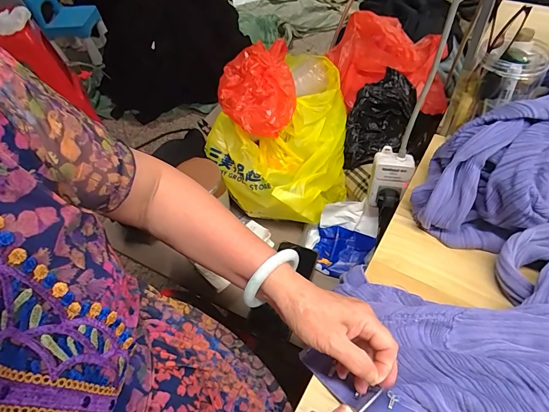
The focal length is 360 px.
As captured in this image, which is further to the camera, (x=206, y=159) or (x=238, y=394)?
(x=206, y=159)

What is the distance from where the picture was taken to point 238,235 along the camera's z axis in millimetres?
353

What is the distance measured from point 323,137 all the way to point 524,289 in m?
0.408

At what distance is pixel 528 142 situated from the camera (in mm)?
397

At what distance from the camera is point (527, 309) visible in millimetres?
342

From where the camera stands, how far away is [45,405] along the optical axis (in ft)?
0.741

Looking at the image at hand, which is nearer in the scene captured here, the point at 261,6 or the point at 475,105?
the point at 475,105

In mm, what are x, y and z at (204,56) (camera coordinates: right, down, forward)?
(-398, -853, 2027)

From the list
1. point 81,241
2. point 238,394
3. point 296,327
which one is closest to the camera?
point 81,241

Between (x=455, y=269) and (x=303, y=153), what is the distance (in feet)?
1.110

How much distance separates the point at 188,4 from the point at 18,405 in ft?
7.065

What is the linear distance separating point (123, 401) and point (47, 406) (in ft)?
0.318

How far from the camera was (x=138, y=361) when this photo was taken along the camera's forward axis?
1.124ft

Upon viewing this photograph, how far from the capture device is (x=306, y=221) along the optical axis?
64.7cm

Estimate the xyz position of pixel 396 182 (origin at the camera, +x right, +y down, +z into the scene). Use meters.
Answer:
(0.189, -0.037, 0.551)

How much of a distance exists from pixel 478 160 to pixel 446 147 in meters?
0.052

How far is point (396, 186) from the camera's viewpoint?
55.5cm

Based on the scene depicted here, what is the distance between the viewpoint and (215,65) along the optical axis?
2.018 metres

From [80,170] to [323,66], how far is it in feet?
1.954

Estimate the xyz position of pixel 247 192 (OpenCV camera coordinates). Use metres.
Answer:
(-0.049, -0.024, 0.639)

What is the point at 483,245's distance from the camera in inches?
17.35

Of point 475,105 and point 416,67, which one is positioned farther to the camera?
point 416,67

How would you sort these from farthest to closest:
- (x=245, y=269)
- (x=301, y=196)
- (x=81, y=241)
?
1. (x=301, y=196)
2. (x=245, y=269)
3. (x=81, y=241)
